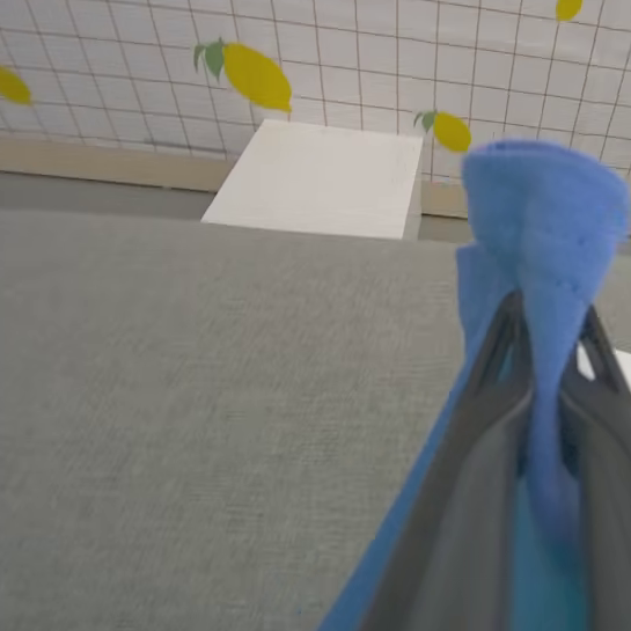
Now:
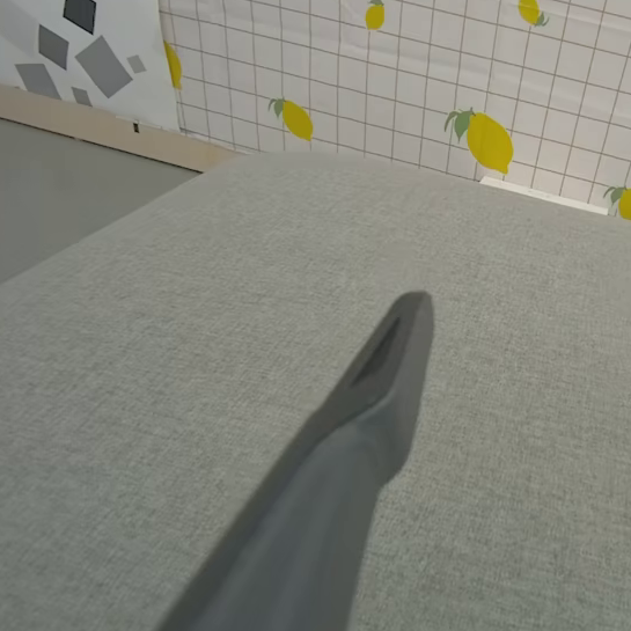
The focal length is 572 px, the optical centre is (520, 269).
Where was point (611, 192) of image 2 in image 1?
[422, 119]
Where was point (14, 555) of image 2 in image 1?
out of view
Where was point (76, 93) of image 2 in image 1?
out of view
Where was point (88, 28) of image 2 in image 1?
out of view
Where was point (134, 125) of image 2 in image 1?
out of view
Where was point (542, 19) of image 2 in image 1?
out of view
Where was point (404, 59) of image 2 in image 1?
out of view
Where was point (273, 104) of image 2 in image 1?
out of view
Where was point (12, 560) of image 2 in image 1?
out of view
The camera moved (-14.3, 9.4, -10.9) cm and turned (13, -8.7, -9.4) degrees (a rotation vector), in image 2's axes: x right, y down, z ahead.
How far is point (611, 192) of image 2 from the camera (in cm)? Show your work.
Match in image 1: (422, 119)
Lens distortion: small
Without the rotation = (422, 119) rotated by (-13, 8.7, 9.4) degrees = (526, 246)
Parallax in x = 526 - 611 = -85 px
Pixels from centre = 526 - 520 = 6 px
Depth = (focal length · move right - pixels from centre · move ahead) / parallax = (572 · (-14.3) - 6 · (-10.9)) / (-85) = (-8179.6 - (-65.4)) / (-85) = -8114.2 / (-85) = 95.5 cm
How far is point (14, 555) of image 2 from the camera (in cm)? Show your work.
Match in image 1: out of view, so can't triangulate
Estimated depth ≈ 17.4 cm
